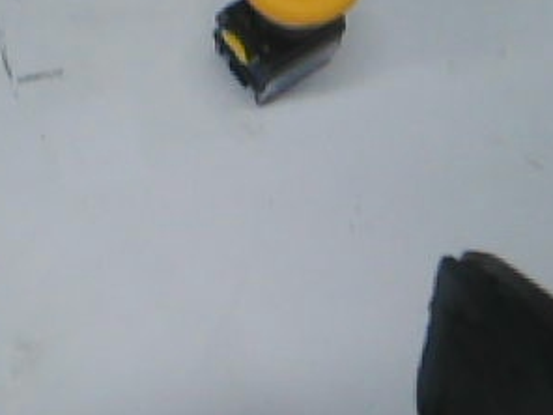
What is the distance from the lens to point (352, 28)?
0.339 meters

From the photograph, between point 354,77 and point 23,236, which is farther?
point 354,77

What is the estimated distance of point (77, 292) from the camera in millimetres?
304

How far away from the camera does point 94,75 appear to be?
32.2 centimetres

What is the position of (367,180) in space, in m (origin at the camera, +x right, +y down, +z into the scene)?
(0.031, -0.010, 0.325)

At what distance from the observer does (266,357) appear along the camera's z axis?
0.307m

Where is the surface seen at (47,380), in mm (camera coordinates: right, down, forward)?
(-73, 55, 297)

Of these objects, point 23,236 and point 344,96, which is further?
point 344,96

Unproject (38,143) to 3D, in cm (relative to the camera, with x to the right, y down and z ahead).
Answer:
(-8.3, -2.2, 31.4)

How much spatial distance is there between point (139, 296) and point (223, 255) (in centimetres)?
3.1

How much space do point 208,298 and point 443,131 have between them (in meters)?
0.103

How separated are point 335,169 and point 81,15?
0.354ft

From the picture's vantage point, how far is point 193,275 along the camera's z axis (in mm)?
310

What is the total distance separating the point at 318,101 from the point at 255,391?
0.335 ft

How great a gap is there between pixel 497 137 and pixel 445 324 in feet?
0.771

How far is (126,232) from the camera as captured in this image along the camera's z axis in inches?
12.23

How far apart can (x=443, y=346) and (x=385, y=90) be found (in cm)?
23.1

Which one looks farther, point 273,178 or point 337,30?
point 273,178

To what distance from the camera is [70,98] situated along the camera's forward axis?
31.9cm

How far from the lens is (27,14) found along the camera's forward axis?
325 millimetres

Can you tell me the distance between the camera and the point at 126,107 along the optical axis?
1.053ft
